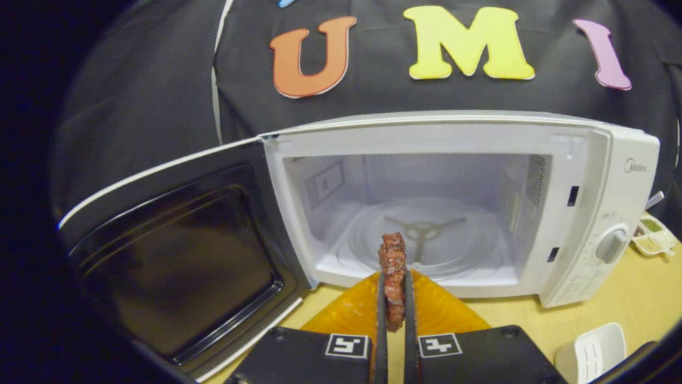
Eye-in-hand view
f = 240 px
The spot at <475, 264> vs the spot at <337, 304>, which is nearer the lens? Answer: The spot at <337, 304>
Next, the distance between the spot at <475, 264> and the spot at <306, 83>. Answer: 70.6 cm
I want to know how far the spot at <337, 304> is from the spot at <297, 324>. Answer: 21.9 cm
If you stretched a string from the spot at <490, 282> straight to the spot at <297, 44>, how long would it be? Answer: 85.7 cm
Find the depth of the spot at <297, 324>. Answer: 26.3 cm
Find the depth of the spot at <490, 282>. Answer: 21.6 cm
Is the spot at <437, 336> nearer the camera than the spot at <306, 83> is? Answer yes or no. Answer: Yes
